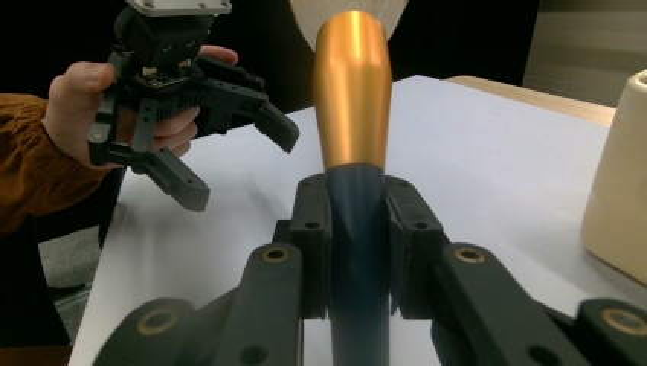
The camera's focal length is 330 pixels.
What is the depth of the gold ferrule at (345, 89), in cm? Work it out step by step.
Actual size: about 2.1 cm
Edge pixels: (313, 89), (391, 89)
Size in pixels = 391 - 313 = 78 px
Distance = focal length * actual size / size in pixels = 330 * 2.1 / 78 = 8.9 cm
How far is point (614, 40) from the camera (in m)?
1.19
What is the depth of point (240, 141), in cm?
46.5
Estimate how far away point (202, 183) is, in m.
0.19
